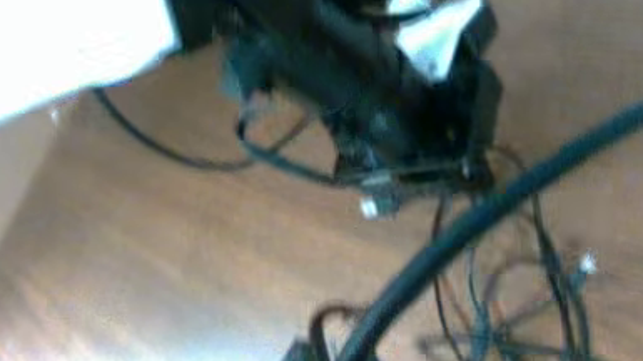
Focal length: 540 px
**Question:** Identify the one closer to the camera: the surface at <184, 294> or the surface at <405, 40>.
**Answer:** the surface at <405, 40>

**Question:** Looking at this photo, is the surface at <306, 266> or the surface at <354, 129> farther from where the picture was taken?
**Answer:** the surface at <306, 266>

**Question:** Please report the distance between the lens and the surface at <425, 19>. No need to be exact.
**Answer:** approx. 345 millimeters

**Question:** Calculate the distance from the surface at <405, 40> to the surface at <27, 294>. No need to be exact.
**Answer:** approx. 579 millimeters

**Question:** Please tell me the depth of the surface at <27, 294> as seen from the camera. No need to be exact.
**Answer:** approx. 678 millimeters

